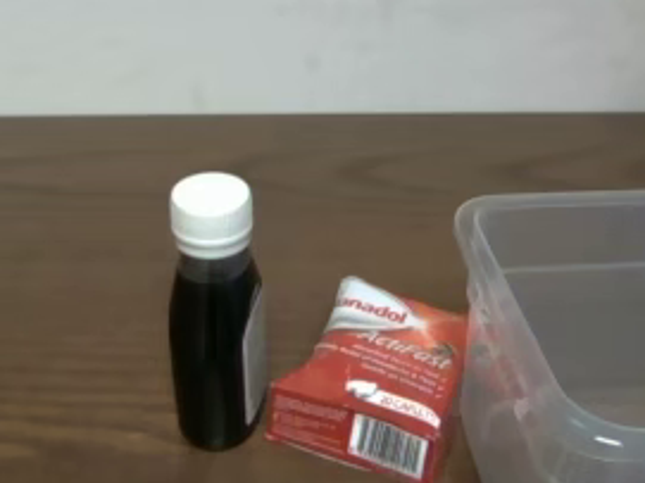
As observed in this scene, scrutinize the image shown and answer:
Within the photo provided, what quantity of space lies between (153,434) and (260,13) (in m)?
0.347

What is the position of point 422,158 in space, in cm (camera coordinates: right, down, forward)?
(7.1, -6.0, 55.5)

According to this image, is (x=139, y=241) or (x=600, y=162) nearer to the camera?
(x=139, y=241)

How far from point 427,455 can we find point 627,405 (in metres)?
0.106

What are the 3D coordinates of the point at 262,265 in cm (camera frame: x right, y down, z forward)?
(-3.4, 1.3, 44.1)

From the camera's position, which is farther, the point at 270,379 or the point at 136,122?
the point at 136,122

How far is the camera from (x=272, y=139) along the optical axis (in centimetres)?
58.0

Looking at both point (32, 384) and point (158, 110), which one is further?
point (158, 110)

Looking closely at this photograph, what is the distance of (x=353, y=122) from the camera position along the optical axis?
607mm

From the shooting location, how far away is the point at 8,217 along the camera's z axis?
0.482 metres

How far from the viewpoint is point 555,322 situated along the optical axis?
331 millimetres

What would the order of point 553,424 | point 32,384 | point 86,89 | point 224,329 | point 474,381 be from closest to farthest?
1. point 553,424
2. point 224,329
3. point 474,381
4. point 32,384
5. point 86,89

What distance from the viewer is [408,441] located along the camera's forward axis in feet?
0.993

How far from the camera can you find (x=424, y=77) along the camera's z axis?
0.603 meters

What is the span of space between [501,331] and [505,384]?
0.084ft

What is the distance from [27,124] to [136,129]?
0.287ft

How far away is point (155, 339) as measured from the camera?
1.261 ft

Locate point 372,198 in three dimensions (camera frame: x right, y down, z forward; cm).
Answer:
(3.2, -2.8, 50.7)

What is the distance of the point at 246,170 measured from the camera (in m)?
0.539

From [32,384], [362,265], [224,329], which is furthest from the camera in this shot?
[362,265]

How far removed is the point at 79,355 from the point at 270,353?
0.302 ft

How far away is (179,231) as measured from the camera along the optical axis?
0.276 m

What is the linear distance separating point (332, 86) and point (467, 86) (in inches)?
4.22
